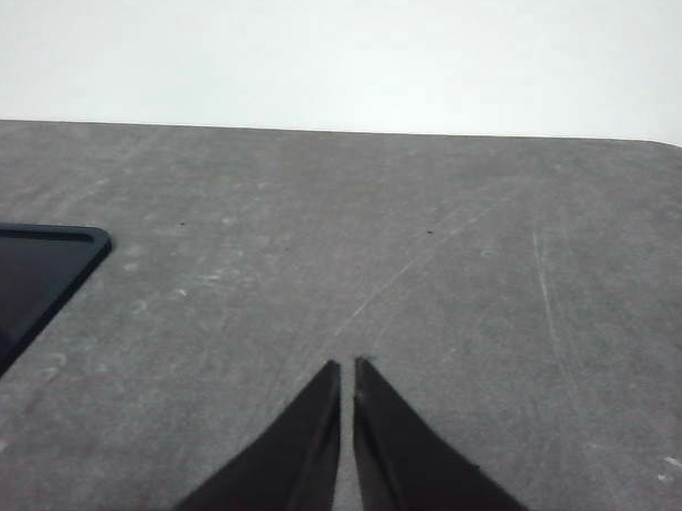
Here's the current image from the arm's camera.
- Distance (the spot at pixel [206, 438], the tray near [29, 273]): 22 centimeters
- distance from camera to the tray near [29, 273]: 38 centimeters
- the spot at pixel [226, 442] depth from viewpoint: 26 centimeters
